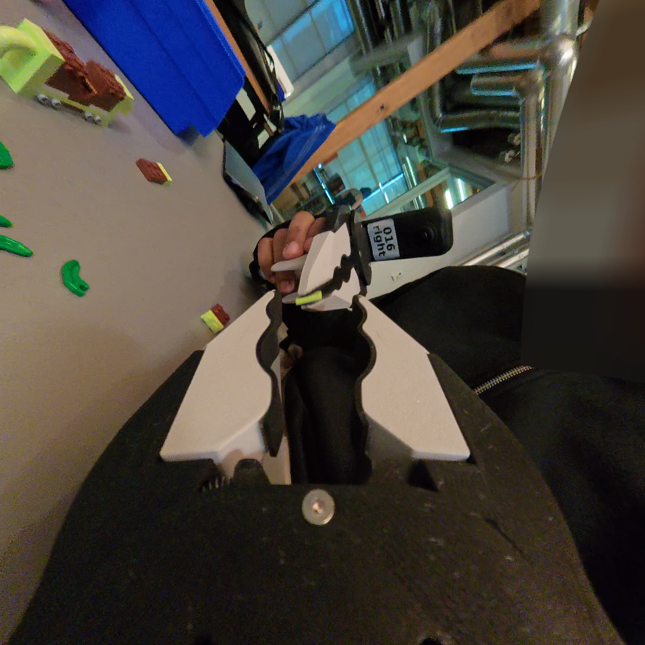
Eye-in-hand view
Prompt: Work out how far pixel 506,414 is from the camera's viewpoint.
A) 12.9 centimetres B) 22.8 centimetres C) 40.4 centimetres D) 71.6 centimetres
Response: B)

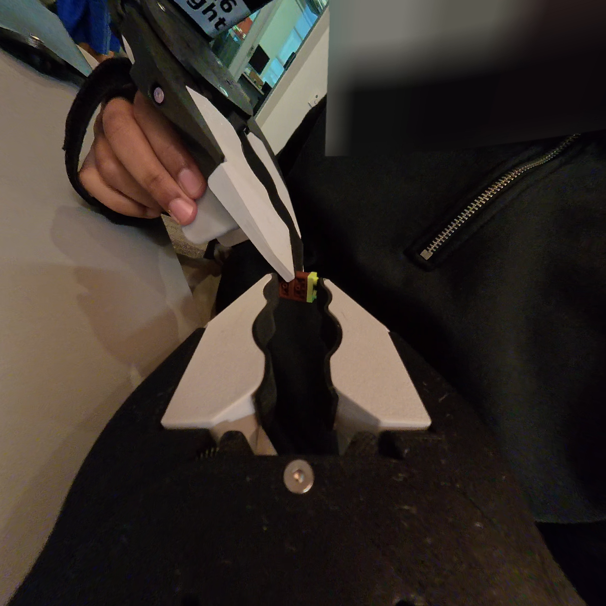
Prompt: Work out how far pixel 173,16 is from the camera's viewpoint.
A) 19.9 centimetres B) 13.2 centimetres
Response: B)

